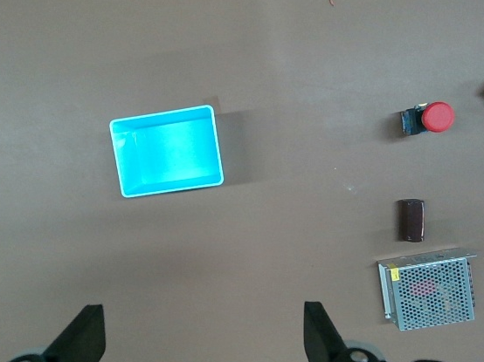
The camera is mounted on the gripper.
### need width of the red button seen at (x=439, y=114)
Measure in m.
0.039 m

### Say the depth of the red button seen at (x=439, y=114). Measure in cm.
43.2 cm

